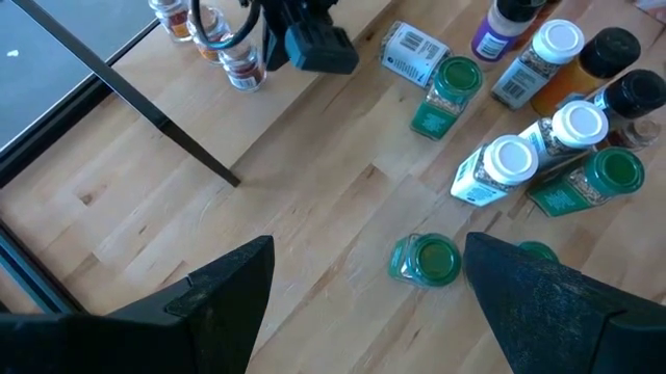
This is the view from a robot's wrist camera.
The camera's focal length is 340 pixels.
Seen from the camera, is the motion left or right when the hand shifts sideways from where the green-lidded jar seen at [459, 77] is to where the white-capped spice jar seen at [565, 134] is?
Right.

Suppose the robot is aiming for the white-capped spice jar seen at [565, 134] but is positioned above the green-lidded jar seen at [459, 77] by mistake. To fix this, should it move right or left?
Right.

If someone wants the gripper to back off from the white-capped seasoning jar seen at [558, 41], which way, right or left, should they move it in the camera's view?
Left.

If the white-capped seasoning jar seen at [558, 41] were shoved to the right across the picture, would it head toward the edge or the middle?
The edge.

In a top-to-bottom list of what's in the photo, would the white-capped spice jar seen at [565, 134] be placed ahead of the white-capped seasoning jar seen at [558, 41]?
No.

